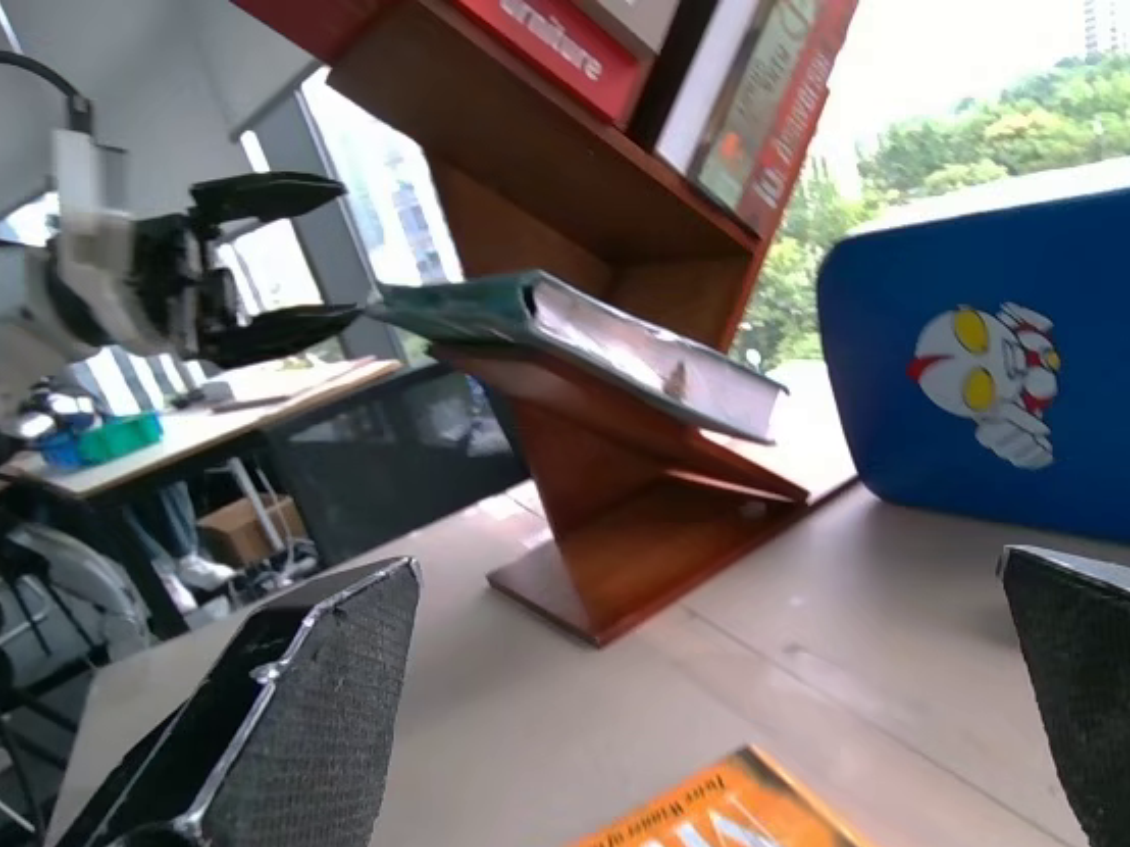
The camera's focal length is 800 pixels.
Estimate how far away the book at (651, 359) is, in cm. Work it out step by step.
True size: about 20.5 cm
Endpoints: (423, 285), (776, 400)
Size in the image = sqrt((776 - 423)^2 + (400 - 285)^2) = 371 px
Depth = focal length * true size / size in the image = 800 * 20.5 / 371 = 44.2 cm
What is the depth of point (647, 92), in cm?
42.9
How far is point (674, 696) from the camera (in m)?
0.376
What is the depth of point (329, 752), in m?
0.075
